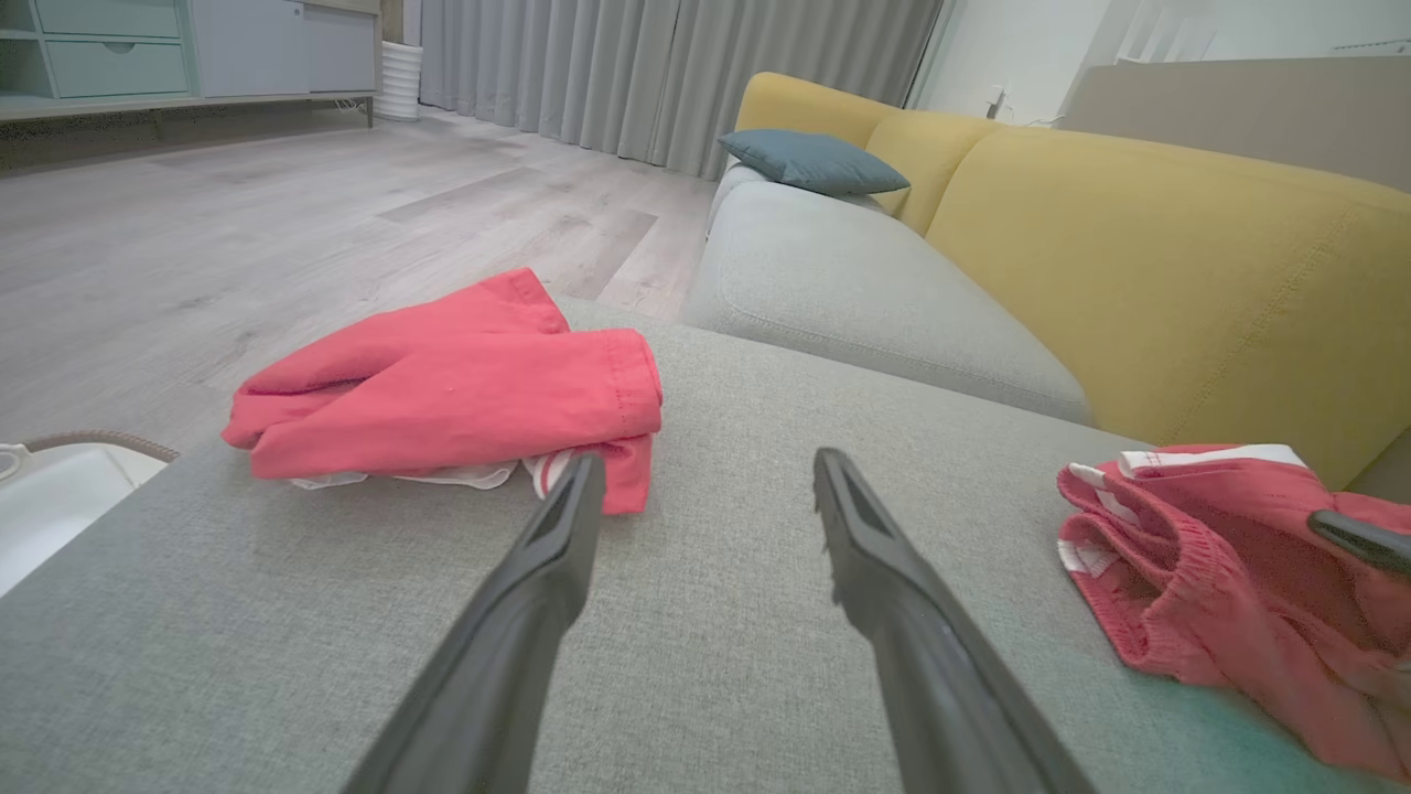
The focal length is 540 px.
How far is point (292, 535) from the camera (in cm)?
22.2
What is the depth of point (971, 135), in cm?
152.2
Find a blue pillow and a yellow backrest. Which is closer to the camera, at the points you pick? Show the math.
Blue pillow: pixel (810, 163), depth ≈ 161.9 cm
Yellow backrest: pixel (1158, 253), depth ≈ 72.6 cm
Comparison: 72.6 < 161.9
Closer to the camera: yellow backrest
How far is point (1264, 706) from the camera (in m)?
0.24
